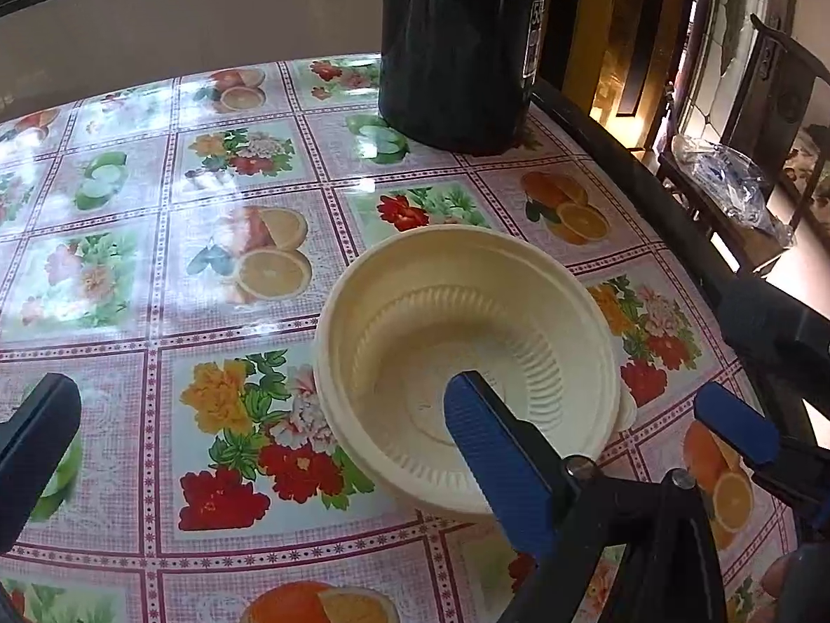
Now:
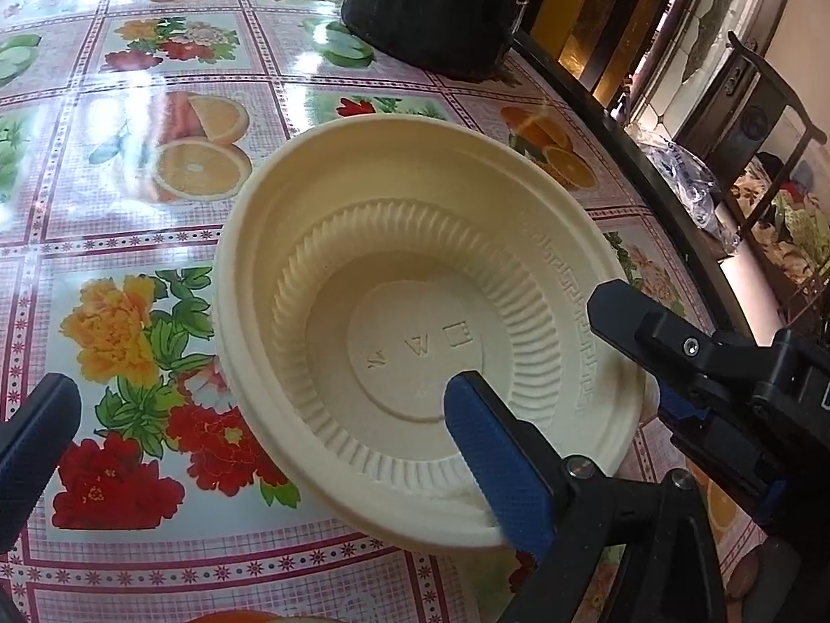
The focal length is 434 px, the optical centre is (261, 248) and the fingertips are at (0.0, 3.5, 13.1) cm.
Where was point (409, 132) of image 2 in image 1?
[436, 239]
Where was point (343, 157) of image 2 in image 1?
[389, 264]
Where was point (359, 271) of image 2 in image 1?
[409, 342]
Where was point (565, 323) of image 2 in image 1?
[566, 365]
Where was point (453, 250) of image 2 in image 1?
[479, 317]
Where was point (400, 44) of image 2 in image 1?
[430, 131]
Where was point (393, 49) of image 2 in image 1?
[424, 136]
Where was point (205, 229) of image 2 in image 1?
[279, 322]
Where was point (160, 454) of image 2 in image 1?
[254, 478]
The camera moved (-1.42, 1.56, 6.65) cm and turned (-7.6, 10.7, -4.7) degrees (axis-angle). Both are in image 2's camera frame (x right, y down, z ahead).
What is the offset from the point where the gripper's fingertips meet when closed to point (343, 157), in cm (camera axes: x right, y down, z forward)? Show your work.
Same point in image 1: (389, 264)
Lens distortion: small
Without the rotation = (389, 264) rotated by (7.6, -10.7, 4.7) degrees = (305, 214)
Disparity in y = 214 − 157 = 57 px
Pixels from centre = 214 − 248 = -34 px
Depth = (focal length × move down − pixels from centre × move ahead) ÷ disparity = (434 × 1.56 − (-34) × 6.65) ÷ 57 = (677.04 − (-226.1)) ÷ 57 = 903.14 ÷ 57 = 15.8 cm
Right of the camera = (x − centre x) × depth ÷ focal length = (343 − 261) × 15.8 ÷ 434 = 3.0 cm
Down from the camera = (y − centre y) × depth ÷ focal length = (157 − 248) × 15.8 ÷ 434 = -3.3 cm
Offset = (right, down, depth) − fingertips = (3.0, -3.3, 15.8) − (0.0, 3.5, 13.1) = (3.0, -6.8, 2.7) cm
Would the fingertips close on that exact spot? no
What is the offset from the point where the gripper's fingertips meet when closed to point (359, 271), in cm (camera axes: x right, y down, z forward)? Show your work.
Same point in image 1: (409, 342)
Lens distortion: too large to triangulate
Depth ≈ 16.1 cm
Right of the camera = (x − centre x) × depth ÷ focal length = (359 − 261) × 16.1 ÷ 434 = 3.6 cm
Down from the camera = (y − centre y) × depth ÷ focal length = (271 − 248) × 16.1 ÷ 434 = 0.9 cm
Offset = (right, down, depth) − fingertips = (3.6, 0.9, 16.1) − (0.0, 3.5, 13.1) = (3.6, -2.6, 3.0) cm
Would the fingertips close on that exact spot? no
